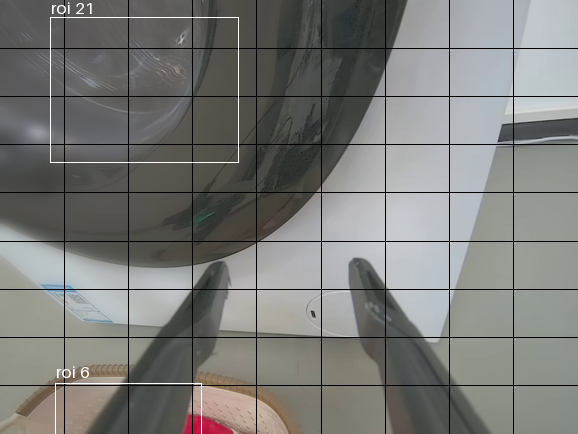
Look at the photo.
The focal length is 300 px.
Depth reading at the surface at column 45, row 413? Its depth is about 31.0 cm.
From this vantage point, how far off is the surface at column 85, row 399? Approximately 31.5 cm.
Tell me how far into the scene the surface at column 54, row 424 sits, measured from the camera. Estimated at 31.5 cm.
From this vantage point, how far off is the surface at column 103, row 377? That's 29.9 cm.
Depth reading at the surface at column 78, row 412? It's 32.2 cm away.
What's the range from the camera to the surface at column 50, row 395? Roughly 30.9 cm.
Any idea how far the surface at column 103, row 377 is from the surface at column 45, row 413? Estimated: 9.3 cm.
